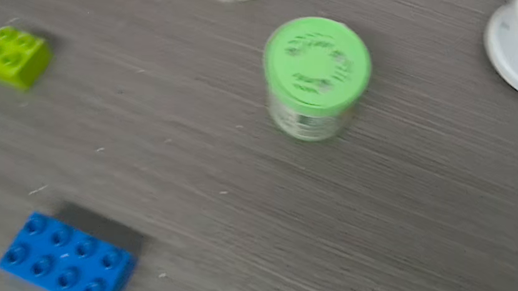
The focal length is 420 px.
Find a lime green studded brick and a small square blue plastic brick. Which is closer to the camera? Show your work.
Lime green studded brick: pixel (15, 57), depth ≈ 29.0 cm
Small square blue plastic brick: pixel (57, 257), depth ≈ 23.3 cm
Comparison: 23.3 < 29.0
Closer to the camera: small square blue plastic brick
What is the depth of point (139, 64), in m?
0.321
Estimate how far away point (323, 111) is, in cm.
26.0
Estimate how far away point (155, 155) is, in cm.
28.8
